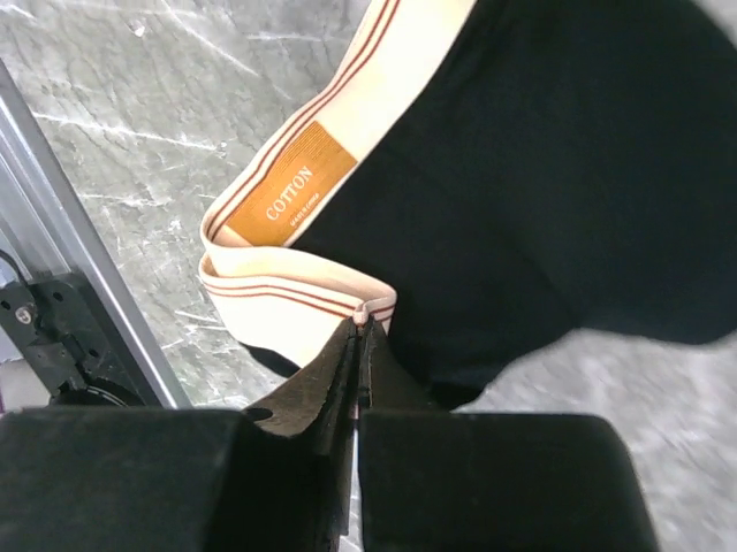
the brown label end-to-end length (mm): 55
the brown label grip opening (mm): 23
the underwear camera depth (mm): 188
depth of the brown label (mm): 185
